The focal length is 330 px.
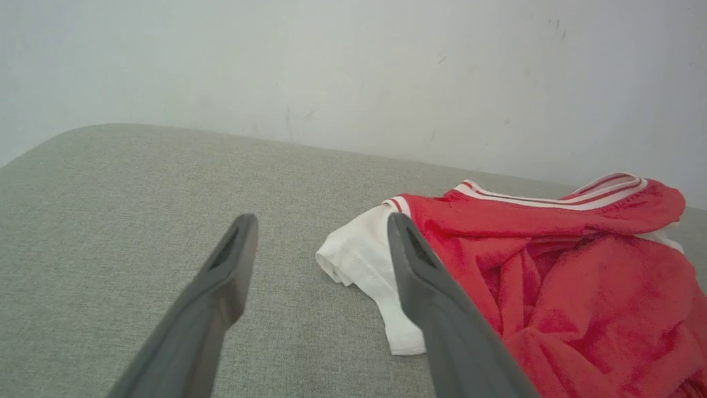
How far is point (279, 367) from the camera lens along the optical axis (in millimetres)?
192

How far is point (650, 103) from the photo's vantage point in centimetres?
60.3

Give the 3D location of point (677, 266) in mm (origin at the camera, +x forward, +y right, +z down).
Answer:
(258, 241, 50)

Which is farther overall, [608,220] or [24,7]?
[24,7]

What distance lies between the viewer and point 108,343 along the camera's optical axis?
7.20 inches

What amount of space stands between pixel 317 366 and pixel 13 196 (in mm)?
300

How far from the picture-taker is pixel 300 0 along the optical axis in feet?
1.55

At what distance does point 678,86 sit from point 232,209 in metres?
0.77

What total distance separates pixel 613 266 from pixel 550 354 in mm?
118

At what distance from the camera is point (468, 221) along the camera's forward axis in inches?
11.49

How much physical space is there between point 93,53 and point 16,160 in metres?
0.26

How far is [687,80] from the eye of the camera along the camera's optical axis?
0.58 metres

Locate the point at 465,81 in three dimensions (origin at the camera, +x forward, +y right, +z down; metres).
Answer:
(0.562, 0.186, -0.196)

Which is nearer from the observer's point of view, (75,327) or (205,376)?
(205,376)

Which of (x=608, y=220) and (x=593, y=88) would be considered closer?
(x=608, y=220)

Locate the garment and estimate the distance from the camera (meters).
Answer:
[554, 279], 0.246 meters

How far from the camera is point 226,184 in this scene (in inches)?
12.73

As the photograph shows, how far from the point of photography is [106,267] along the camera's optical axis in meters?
0.22
